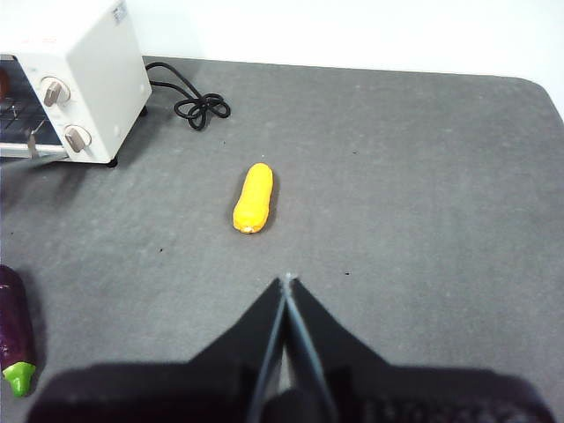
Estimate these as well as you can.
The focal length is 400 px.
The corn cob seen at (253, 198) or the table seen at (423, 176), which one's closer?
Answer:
the corn cob
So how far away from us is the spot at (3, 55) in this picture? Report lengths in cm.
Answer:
47.9 centimetres
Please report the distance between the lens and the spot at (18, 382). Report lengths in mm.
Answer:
391 millimetres
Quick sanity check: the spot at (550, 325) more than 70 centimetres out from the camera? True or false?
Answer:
false
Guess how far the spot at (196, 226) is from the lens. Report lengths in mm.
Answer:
553 millimetres
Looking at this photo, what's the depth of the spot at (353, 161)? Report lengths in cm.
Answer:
64.7 centimetres
